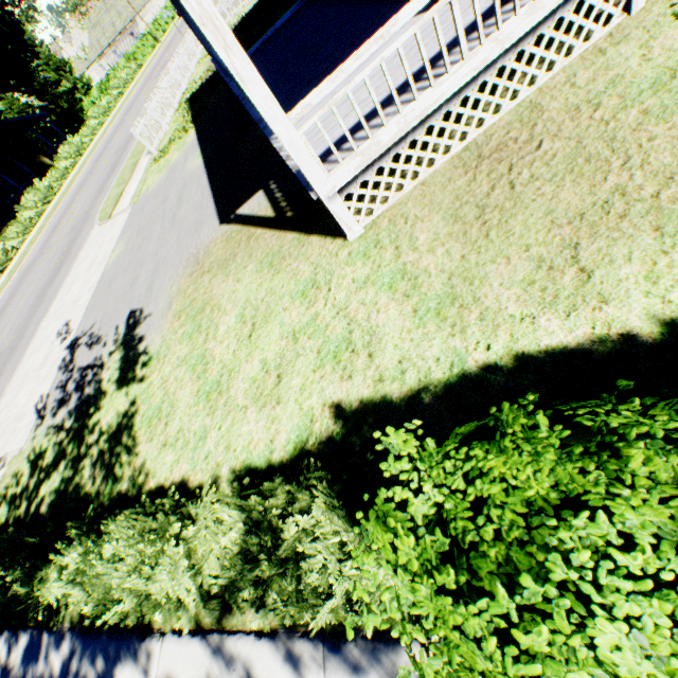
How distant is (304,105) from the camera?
423 centimetres

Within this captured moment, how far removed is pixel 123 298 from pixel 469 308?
385 inches

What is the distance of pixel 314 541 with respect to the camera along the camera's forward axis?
3.17m

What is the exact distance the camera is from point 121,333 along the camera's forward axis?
8.79 m

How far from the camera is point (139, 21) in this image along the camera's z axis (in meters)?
60.0

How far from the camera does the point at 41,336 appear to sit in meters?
12.0

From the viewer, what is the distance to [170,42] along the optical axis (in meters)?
40.5

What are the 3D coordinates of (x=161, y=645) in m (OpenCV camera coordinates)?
(-2.05, 3.54, 3.92)

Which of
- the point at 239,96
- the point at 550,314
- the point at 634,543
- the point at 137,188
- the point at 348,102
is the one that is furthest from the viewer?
the point at 137,188

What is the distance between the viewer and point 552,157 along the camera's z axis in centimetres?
441

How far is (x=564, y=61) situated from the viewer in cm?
506

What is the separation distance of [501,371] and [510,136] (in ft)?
12.2

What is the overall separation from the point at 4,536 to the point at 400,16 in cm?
1001

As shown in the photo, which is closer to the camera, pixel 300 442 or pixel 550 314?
pixel 550 314

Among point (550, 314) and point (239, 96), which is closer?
point (550, 314)

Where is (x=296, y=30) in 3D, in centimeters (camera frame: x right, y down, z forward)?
(-129, -929, 1020)

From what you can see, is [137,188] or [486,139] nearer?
[486,139]

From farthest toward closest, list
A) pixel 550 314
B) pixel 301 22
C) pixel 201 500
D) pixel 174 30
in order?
pixel 174 30 > pixel 301 22 > pixel 201 500 > pixel 550 314

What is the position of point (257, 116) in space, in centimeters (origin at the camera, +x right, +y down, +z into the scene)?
(-192, -529, 805)

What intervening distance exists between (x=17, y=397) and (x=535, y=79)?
1498 cm

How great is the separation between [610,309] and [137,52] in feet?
196

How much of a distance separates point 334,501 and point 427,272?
10.1 ft

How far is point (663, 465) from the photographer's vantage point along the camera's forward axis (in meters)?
1.28
